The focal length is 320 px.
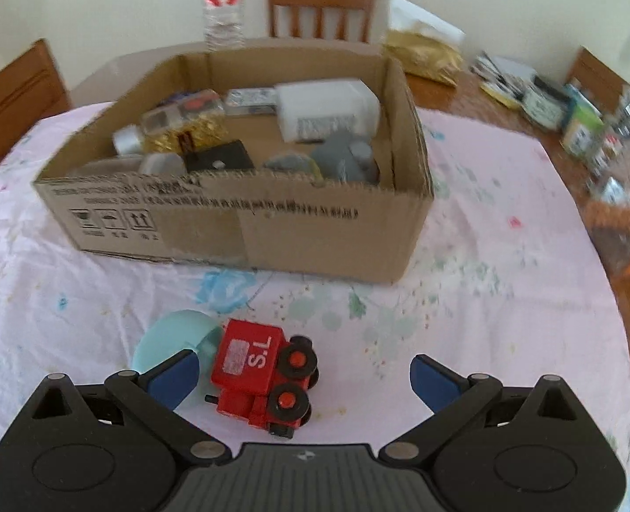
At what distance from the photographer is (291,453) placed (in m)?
0.053

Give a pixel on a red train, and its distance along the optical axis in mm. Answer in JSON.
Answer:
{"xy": [255, 368], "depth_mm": 146}

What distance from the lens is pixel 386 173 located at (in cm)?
25.4

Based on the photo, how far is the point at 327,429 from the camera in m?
0.154

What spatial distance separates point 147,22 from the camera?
0.962m

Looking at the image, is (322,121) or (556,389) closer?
(556,389)

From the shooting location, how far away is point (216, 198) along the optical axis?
159 mm

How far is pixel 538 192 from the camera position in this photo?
0.290 m

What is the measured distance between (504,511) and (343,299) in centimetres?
17.1

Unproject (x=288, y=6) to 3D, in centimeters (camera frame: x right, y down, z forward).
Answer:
(-8.6, -90.3, 93.1)

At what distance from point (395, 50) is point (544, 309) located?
16.83 inches

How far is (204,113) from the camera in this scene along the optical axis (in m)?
0.235

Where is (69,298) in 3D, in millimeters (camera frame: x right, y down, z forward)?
(-180, 28, 190)

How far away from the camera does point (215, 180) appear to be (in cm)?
15.0

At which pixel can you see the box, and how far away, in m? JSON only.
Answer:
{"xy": [246, 241], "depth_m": 0.184}

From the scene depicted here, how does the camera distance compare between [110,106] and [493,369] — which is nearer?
[493,369]

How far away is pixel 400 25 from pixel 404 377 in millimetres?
513

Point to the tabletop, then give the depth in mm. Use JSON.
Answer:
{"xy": [471, 285], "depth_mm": 214}

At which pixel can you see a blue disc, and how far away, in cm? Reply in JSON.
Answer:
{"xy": [171, 340], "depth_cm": 15.9}

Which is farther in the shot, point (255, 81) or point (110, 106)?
point (255, 81)

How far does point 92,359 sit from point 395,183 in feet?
0.808
